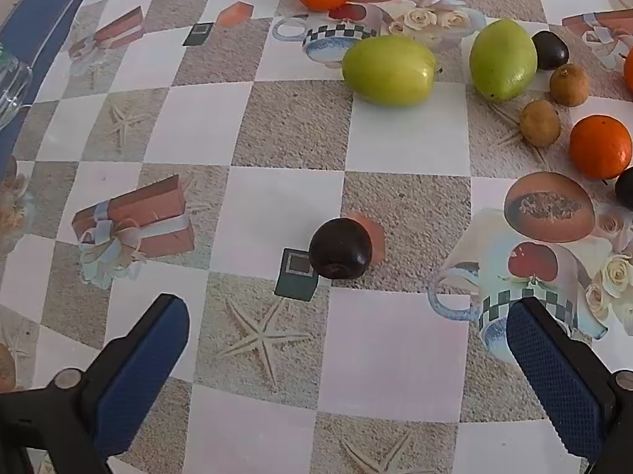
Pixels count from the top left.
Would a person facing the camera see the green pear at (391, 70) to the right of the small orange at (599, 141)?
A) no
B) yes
B
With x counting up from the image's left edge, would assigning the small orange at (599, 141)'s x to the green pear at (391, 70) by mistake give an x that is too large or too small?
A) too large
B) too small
A
